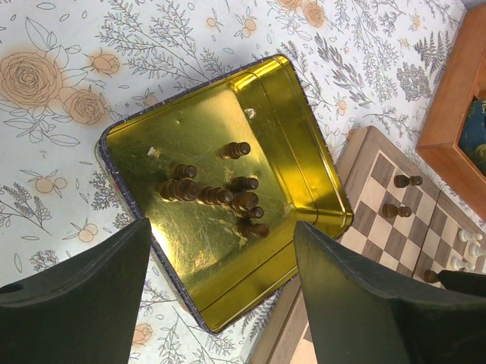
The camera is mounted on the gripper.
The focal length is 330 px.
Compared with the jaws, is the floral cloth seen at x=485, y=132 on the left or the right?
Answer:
right
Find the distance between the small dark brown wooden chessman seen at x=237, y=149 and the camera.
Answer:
11.2 inches
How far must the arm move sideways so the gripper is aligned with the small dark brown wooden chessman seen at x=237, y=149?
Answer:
right: 0.4 inches
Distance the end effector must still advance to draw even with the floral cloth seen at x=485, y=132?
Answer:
8.4 inches
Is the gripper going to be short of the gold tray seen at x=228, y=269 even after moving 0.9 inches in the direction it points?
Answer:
yep
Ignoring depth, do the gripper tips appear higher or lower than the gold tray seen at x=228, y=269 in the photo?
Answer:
higher
